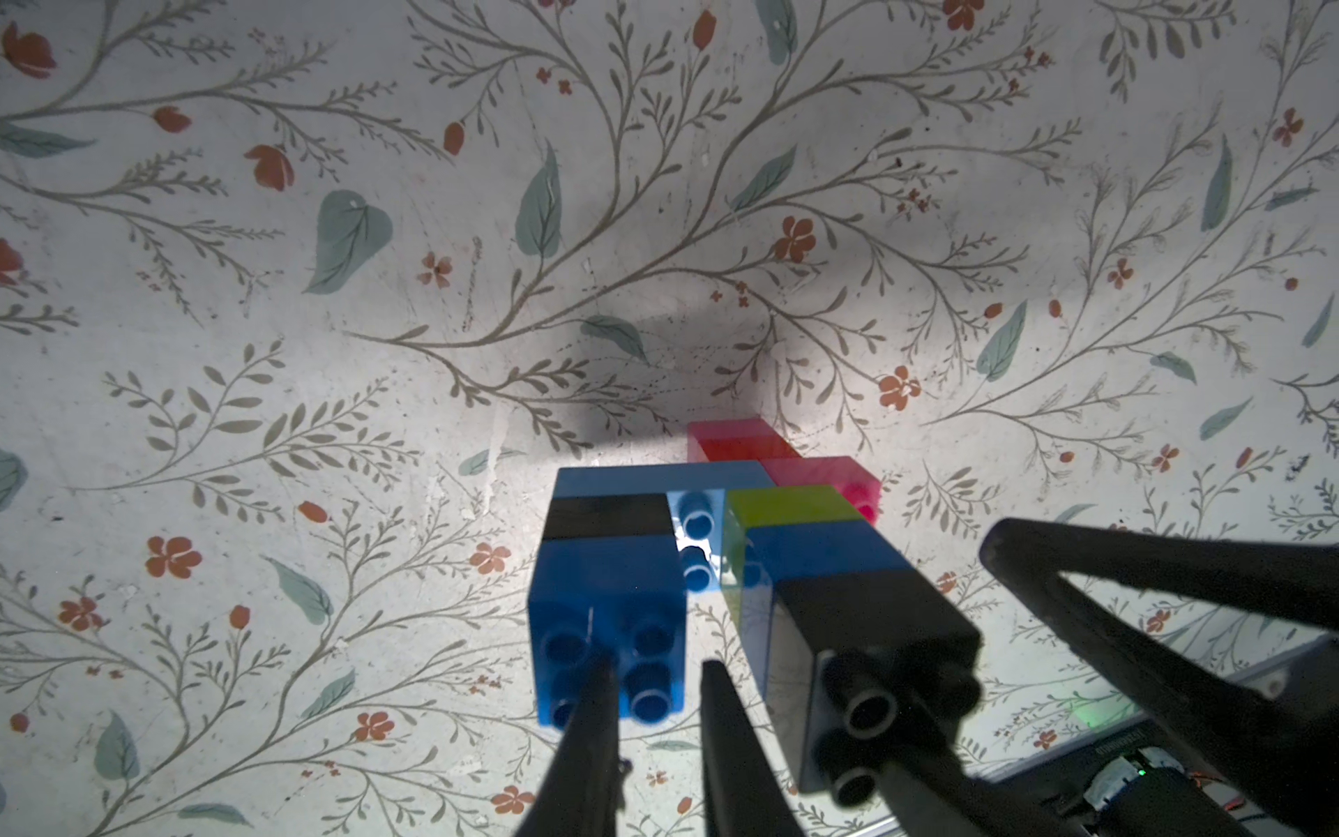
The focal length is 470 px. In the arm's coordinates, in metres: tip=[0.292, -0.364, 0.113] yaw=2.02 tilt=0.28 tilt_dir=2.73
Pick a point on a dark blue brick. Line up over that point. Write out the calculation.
Dark blue brick: at (609, 602)
Going straight down, the gripper lands at: (670, 684)
Gap right in the picture ≈ -0.011 m
Gap up in the picture ≈ 0.019 m
Picture right, in the arm's axes = (cos(yaw), sin(yaw)) = (cos(2.02), sin(2.02)) = (-0.434, 0.901)
Picture up, in the arm's axes = (-sin(yaw), cos(yaw)) = (-0.901, -0.434)
Move = gap right · picture right + gap up · picture up = -0.011 · (-0.434, 0.901) + 0.019 · (-0.901, -0.434) = (-0.012, -0.018) m
Goal = tip + move = (0.292, -0.364) + (-0.012, -0.018) = (0.280, -0.382) m
Length of the move = √((-0.012)² + (-0.018)²) = 0.022 m
Already lined up (within 0.02 m)? 0.022 ≥ 0.02, so no
